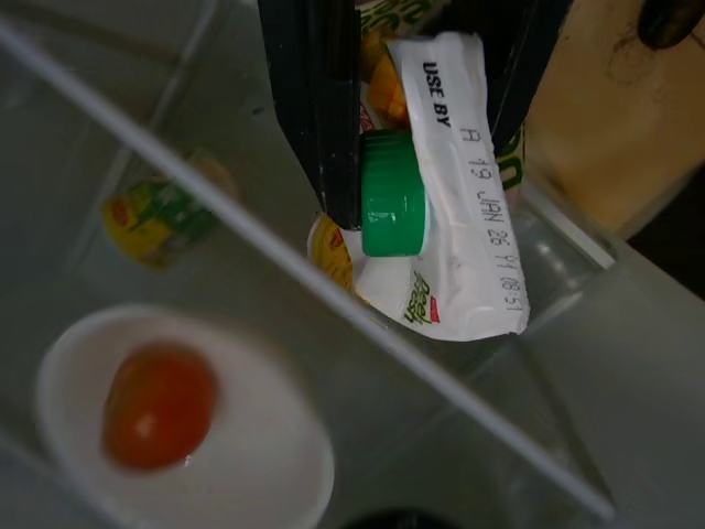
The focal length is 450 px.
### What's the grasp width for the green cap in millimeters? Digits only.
12

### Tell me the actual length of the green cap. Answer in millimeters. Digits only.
24

